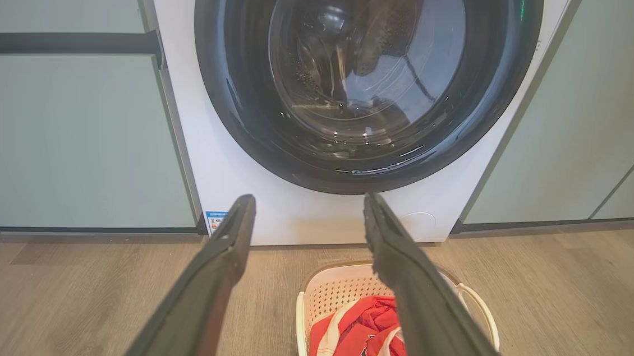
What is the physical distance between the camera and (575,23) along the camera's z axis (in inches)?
16.50

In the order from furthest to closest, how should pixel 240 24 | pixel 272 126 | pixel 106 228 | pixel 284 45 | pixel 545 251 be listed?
pixel 545 251
pixel 106 228
pixel 272 126
pixel 284 45
pixel 240 24

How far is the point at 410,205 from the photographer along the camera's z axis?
2.057ft

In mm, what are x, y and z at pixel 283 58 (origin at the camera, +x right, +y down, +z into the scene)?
(-52, -183, 411)

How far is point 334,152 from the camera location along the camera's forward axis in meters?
0.498

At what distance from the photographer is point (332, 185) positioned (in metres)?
0.517

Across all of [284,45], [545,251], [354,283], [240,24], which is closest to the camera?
[240,24]

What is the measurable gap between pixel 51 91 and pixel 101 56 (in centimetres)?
11.5

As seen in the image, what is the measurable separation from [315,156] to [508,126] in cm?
39.2

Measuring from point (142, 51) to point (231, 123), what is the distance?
0.161 metres

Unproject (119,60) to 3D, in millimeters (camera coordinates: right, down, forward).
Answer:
(-293, -175, 391)

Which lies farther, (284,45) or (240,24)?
(284,45)

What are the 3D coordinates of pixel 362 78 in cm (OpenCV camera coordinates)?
(7.5, -16.7, 45.3)

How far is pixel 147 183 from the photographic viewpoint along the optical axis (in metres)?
0.545

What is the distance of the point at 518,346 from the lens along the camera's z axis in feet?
1.848

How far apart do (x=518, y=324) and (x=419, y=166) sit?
0.443 m

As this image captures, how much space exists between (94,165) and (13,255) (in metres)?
0.431

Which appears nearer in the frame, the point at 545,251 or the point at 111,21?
the point at 111,21

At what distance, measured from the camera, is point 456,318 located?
59 mm

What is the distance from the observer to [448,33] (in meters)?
0.397

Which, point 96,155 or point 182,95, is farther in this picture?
point 96,155

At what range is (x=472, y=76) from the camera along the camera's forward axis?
420mm

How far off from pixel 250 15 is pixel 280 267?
1.753ft
